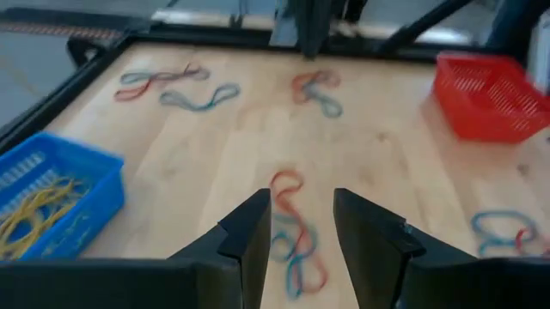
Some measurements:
remaining stroke from the jaw tips to the red basket near (x=509, y=114):
237 mm
measured fingertip distance to the blue basket near (x=48, y=158):
317 mm
the red basket near (x=509, y=114) lateral offset from the jaws:
right 271 mm
